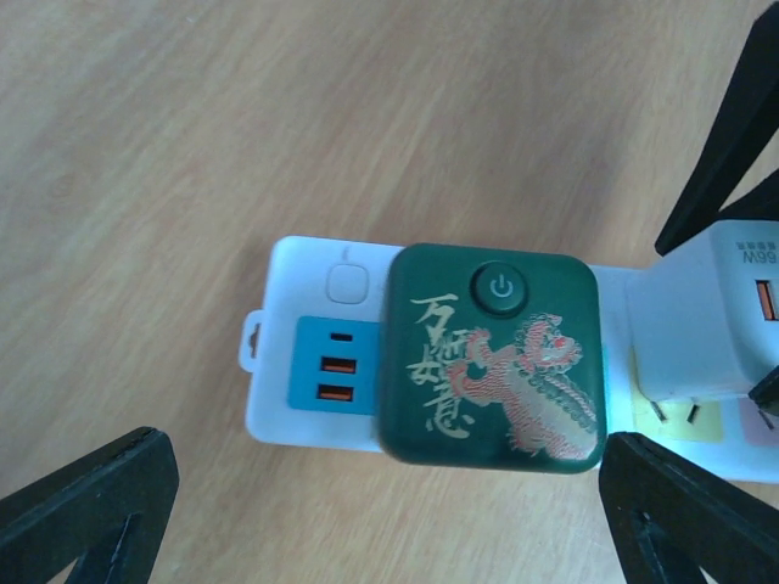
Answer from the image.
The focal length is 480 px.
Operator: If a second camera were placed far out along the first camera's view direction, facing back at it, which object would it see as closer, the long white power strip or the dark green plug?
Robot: the long white power strip
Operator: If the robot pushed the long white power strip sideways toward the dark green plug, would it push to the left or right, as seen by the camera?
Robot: right
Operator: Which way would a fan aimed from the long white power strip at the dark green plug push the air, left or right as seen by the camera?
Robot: right
